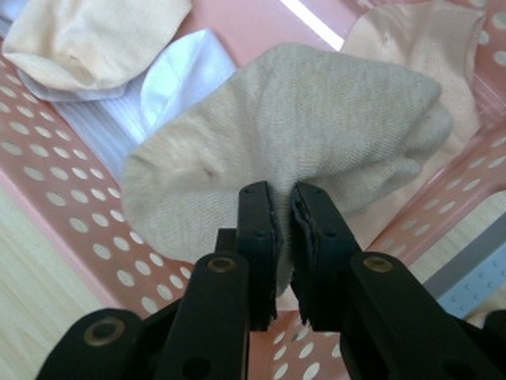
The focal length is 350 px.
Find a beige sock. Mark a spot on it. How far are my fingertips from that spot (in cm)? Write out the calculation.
Where the fingertips would meet: pixel (276, 209), depth ~ 11.2 cm
Beige sock: pixel (83, 43), depth ~ 19.1 cm
Ahead = object depth - fingertip depth = 19.1 - 11.2 = 7.9 cm
Right of the fingertips ~ -10.2 cm
Down from the fingertips ~ -8.8 cm
Straight-line distance = sqrt(ahead**2 + right**2 + down**2) = sqrt(7.9**2 + (-10.2)**2 + (-8.8)**2) = 15.6 cm
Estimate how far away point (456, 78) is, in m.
0.173
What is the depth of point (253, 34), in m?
0.201
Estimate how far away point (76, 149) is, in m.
0.194
